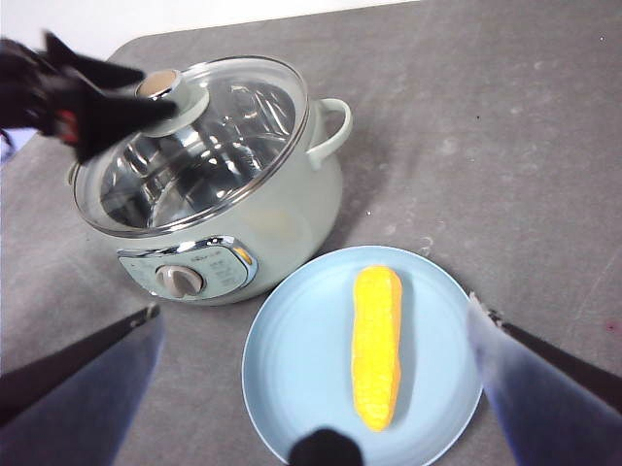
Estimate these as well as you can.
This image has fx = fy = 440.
### To center the gripper on the lid at [176, 174], go left or right?
From what I can see, left.

### To center the gripper on the corn at [376, 373], go left or right?
From what I can see, right.

### To center the gripper on the plate at [296, 382], go left or right?
From what I can see, left.

### To aim straight at the plate at [296, 382], how far up or down in the gripper frame should the gripper travel?
Approximately 18.4 cm down.

